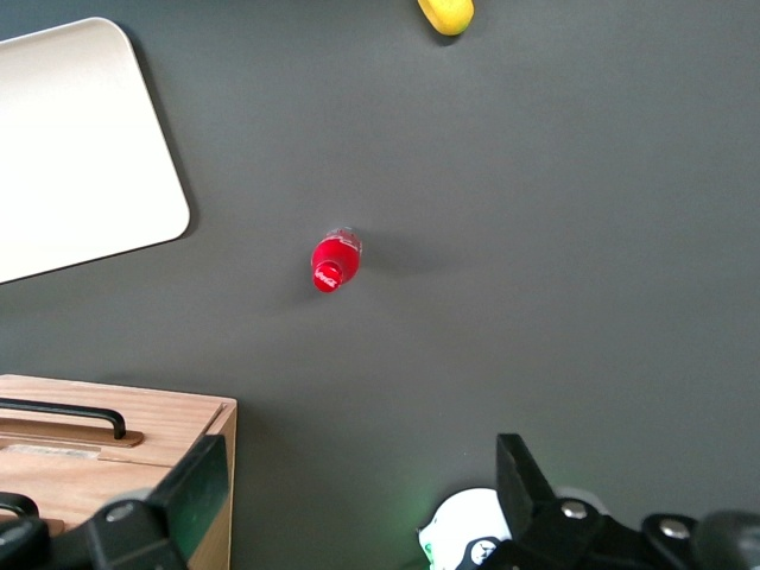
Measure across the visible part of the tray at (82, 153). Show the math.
Physical span ~ 27.2 cm
Edge pixels: (39, 31), (98, 258)
Span in pixels = sqrt((98 - 39)**2 + (258 - 31)**2) = 235 px
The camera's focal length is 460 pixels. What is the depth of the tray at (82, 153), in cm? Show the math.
Depth = focal length * physical span / span in pixels = 460 * 27.2 / 235 = 53.2 cm
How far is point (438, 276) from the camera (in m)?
0.62
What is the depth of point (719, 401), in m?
0.68
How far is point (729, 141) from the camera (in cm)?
58.6
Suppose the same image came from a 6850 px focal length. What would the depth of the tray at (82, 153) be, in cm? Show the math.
Depth = focal length * physical span / span in pixels = 6850 * 27.2 / 235 = 792.9 cm
